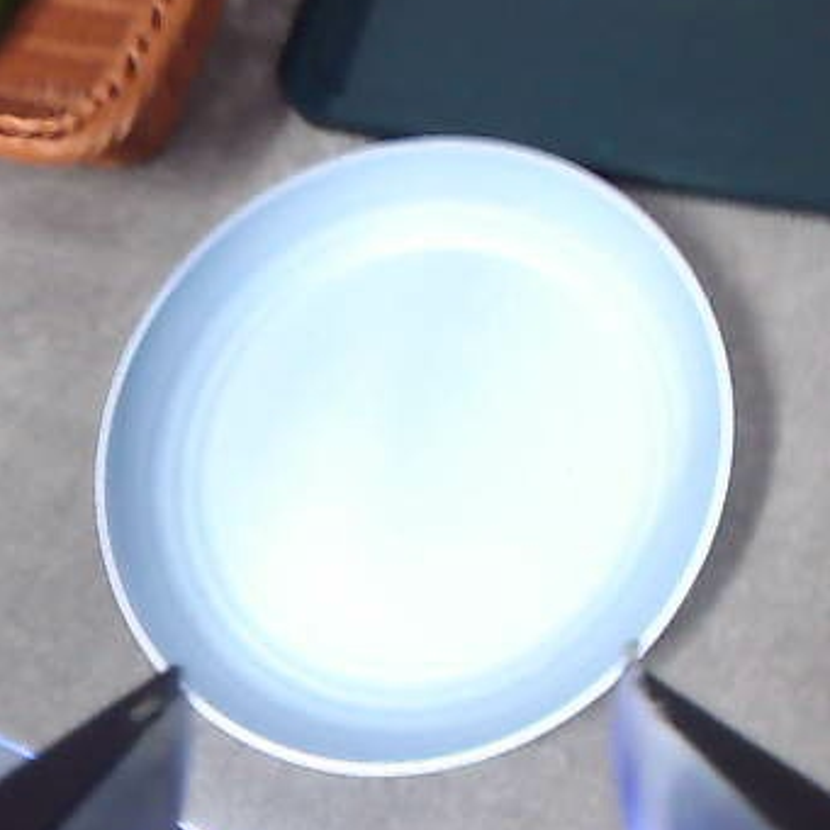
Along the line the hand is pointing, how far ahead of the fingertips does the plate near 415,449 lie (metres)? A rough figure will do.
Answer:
0.22 metres
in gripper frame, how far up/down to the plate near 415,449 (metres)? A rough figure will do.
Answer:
down by 0.05 metres
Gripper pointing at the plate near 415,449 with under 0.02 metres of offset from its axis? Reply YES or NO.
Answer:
NO
